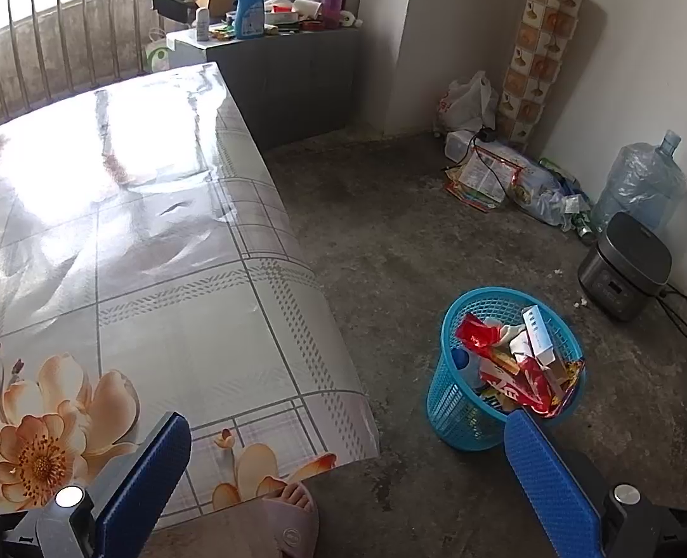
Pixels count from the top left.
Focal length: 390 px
Who's farther from the camera here, the point at 114,31 or the point at 559,397? Reply in plain English.
Of the two, the point at 114,31 and the point at 559,397, the farther is the point at 114,31.
Can you tell how far the point at 280,123 is from the camera? Reply in plain English.
The camera is separated from the point at 280,123 by 48.2 in.
Which one's nearer, the point at 188,394 or the point at 562,200? Reply in plain English.
Comparing the point at 188,394 and the point at 562,200, the smaller distance from the camera belongs to the point at 188,394.
How far away from the viewer does the point at 556,234 sit? Reply in plain English.
The point at 556,234 lies at roughly 44.9 in from the camera.
Judging from the image, how far is the point at 188,394 from the point at 556,234? Reply in plain English.
A string stretched from the point at 188,394 to the point at 556,234 would measure 49.5 in.
I'd like the distance from the camera to the point at 70,78. Reply in plain English.
The point at 70,78 is at a depth of 65.3 in.
How far do you reckon the point at 562,200 is from the point at 114,31? Reply in plain English.
Going straight from the point at 562,200 to the point at 114,31 covers 95.0 in.
